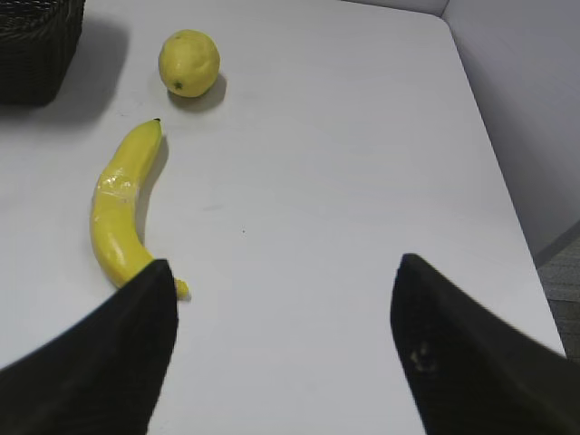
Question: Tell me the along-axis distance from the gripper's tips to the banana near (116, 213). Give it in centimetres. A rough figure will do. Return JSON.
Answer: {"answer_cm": 23}

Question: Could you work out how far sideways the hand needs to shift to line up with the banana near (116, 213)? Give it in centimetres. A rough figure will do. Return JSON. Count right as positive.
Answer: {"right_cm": -13}

